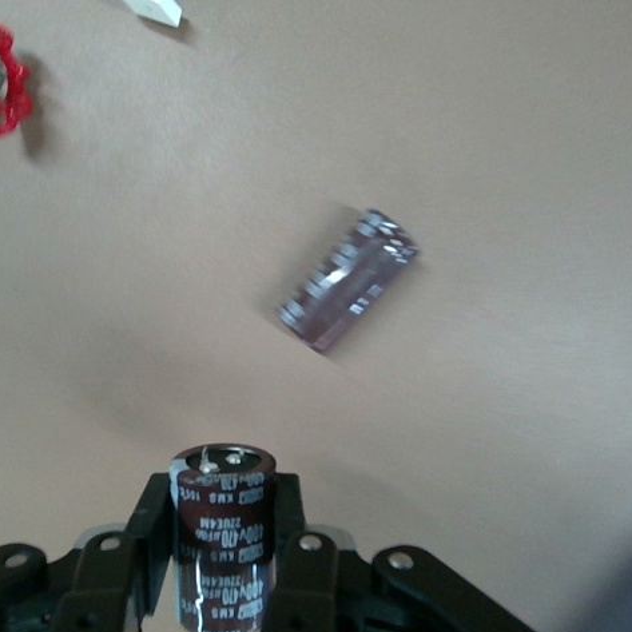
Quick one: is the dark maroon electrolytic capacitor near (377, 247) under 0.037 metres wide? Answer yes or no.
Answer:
Yes
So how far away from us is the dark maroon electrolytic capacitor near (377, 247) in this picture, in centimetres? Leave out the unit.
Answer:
21.0
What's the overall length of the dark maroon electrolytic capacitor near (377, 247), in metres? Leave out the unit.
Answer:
0.061
